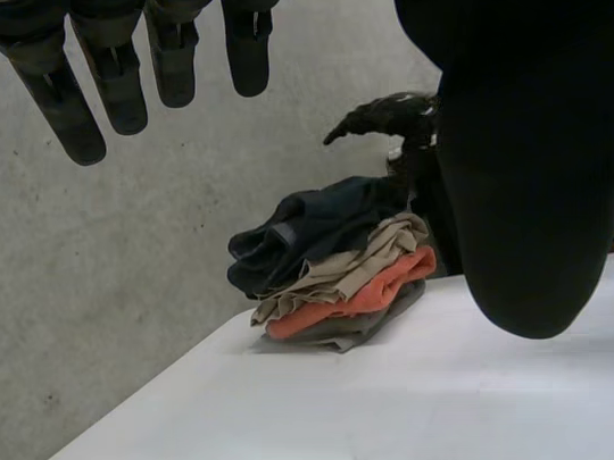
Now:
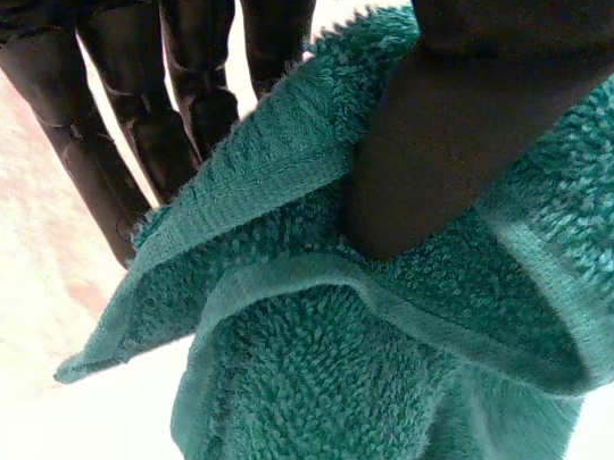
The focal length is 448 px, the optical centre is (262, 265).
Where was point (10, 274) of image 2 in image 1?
out of view
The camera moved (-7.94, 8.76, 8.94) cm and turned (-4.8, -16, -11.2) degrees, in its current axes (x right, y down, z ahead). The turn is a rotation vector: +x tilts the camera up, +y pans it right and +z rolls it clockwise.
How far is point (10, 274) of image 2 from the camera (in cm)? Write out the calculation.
Match in image 1: out of view, so can't triangulate
Depth by eye ≈ 53.3 cm
